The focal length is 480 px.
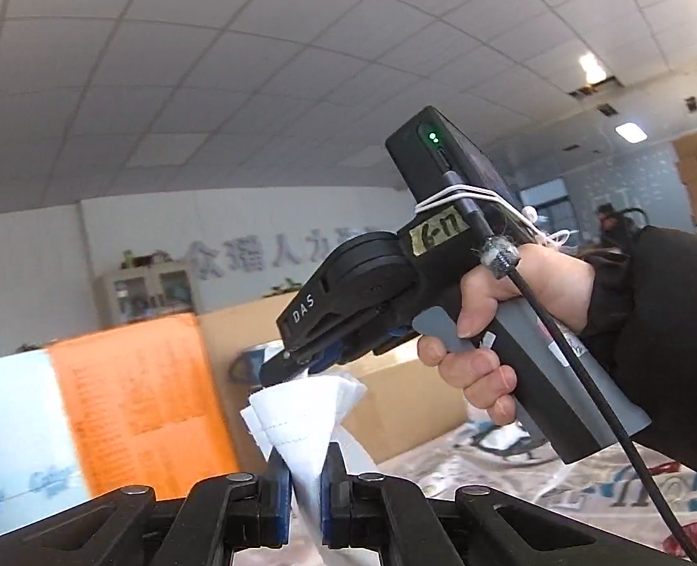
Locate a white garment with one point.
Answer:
(303, 411)

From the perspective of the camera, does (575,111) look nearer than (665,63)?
No

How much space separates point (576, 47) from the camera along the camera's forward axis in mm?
3291

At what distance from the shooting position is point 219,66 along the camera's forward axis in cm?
264.3

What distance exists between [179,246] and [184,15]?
2.57m

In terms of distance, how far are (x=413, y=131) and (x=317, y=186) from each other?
5469 mm

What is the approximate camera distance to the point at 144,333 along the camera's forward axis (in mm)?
528

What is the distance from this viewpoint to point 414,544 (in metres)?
0.07

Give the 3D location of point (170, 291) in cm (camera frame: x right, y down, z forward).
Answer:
(-151.1, 5.2, 391.0)

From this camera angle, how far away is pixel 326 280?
0.716ft

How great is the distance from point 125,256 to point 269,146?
5.232ft

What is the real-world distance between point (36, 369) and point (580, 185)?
636.9 centimetres

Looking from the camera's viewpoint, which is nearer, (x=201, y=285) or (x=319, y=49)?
(x=319, y=49)

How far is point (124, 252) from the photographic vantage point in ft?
12.86

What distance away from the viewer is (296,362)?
10.02 inches

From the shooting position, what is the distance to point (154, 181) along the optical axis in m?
4.03

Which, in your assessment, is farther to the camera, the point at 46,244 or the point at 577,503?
the point at 46,244

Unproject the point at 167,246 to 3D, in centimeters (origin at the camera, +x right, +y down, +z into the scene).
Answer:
(-165.3, -35.7, 421.8)
